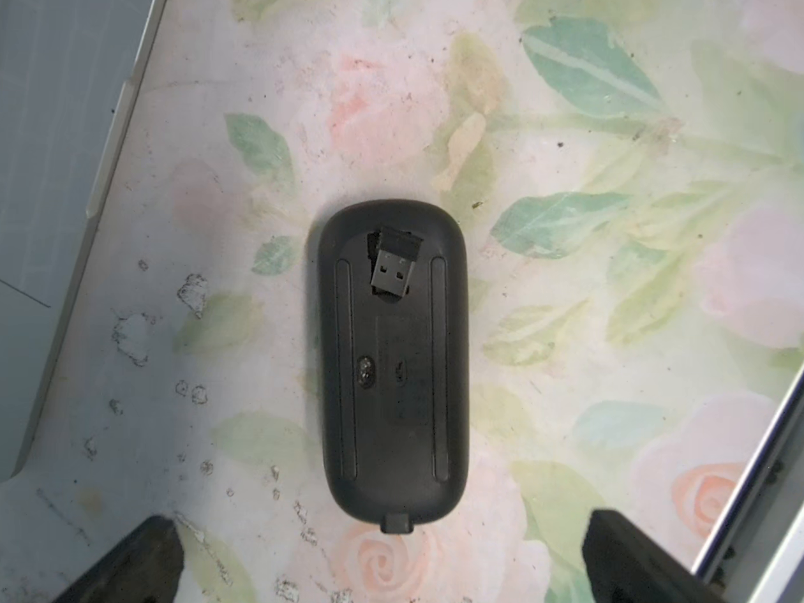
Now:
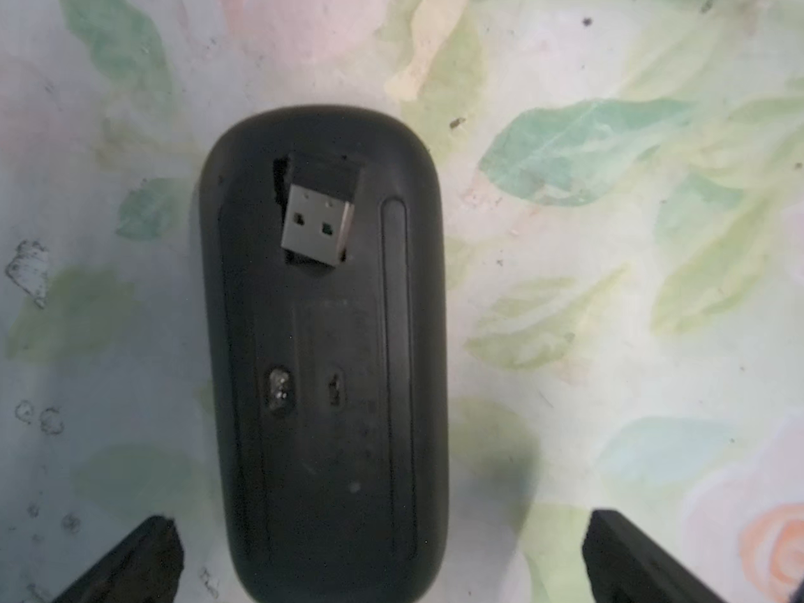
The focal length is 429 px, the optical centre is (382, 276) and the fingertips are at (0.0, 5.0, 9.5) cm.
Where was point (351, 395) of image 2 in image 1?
[409, 375]
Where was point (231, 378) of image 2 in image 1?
[337, 362]
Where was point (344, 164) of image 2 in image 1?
[411, 239]
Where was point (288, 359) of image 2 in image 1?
[372, 352]
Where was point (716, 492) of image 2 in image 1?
[655, 454]
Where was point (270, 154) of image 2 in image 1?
[365, 229]
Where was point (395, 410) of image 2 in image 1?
[436, 385]
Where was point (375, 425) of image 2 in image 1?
[424, 394]
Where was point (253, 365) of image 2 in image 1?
[351, 355]
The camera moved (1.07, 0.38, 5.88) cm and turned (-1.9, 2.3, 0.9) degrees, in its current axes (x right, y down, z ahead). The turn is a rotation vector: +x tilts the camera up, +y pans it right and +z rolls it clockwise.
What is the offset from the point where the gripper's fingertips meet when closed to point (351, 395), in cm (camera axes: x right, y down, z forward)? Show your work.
Same point in image 1: (409, 375)
Lens distortion: small
With the camera's turn undone = (409, 375) rotated by (1.9, -2.3, -0.9) degrees = (393, 360)
Shift in x = 393 - 351 = 42 px
Pixels from centre = 393 - 382 = 11 px
Depth = (focal length * move right - pixels from centre * move ahead) / shift = (429 * 1.07 - 11 * 5.88) / 42 = (459.03 - 64.68) / 42 = 394.35 / 42 = 9.4 cm
Right of the camera ~ -0.7 cm
Down from the camera ~ 2.4 cm
From the fingertips = (right, down, depth) - fingertips = (-0.7, 2.4, 9.4) - (0.0, 5.0, 9.5) = (-0.7, -2.6, -0.1) cm
Between the fingers? no
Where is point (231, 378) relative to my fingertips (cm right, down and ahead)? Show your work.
Same point in image 1: (337, 362)
Lens distortion: small
With the camera's turn undone = (337, 362) rotated by (1.9, -2.3, -0.9) degrees = (321, 349)
Shift in x = 321 - 231 = 90 px
Pixels from centre = 321 - 382 = -61 px
Depth = (focal length * move right - pixels from centre * move ahead) / shift = (429 * 1.07 - (-61) * 5.88) / 90 = (459.03 - (-358.68)) / 90 = 817.71 / 90 = 9.1 cm
Right of the camera ~ -3.2 cm
Down from the camera ~ 2.0 cm
From the fingertips = (right, down, depth) - fingertips = (-3.2, 2.0, 9.1) - (0.0, 5.0, 9.5) = (-3.2, -3.0, -0.4) cm
Between the fingers? no
